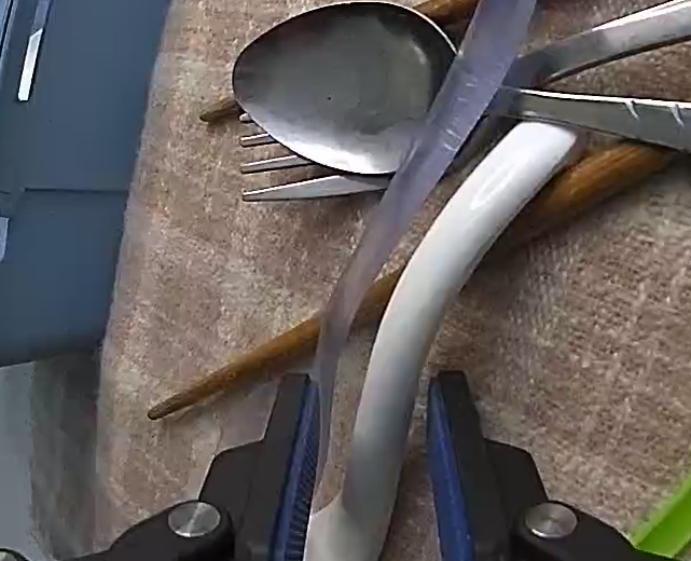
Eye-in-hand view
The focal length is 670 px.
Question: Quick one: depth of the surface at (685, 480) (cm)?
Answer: 9.0

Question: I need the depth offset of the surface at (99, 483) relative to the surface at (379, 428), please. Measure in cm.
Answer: 11.2

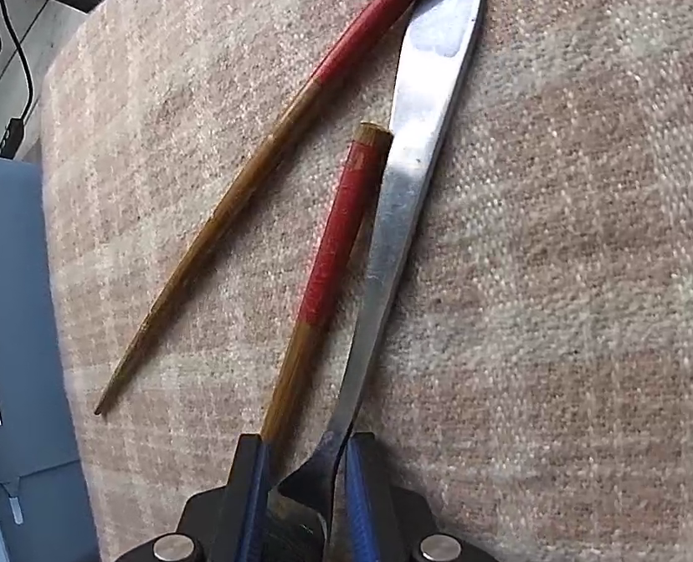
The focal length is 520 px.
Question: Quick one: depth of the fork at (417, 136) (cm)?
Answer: 10.2

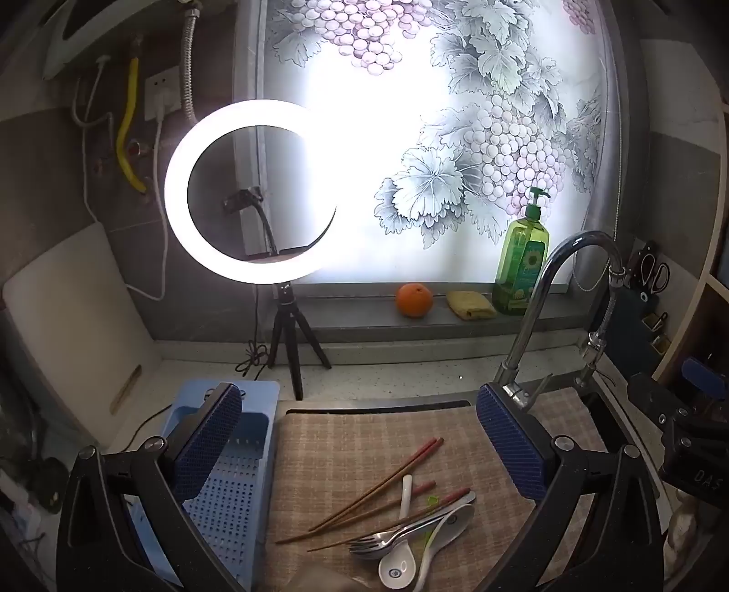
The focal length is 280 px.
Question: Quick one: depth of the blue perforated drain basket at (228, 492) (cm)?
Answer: 30.2

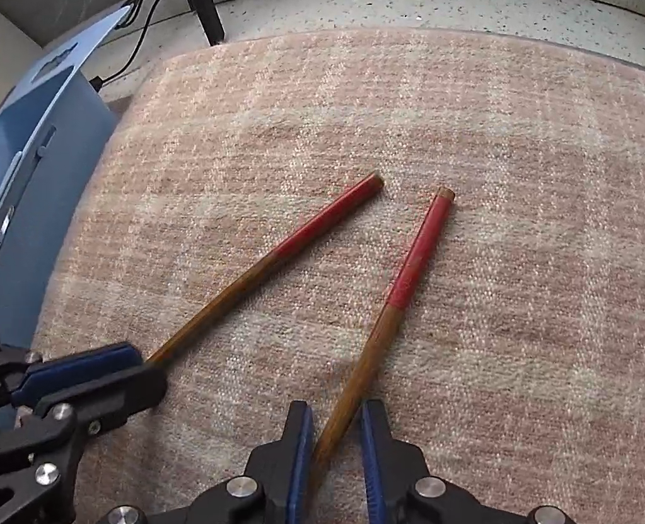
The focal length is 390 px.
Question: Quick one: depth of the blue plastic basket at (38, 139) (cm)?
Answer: 17.8

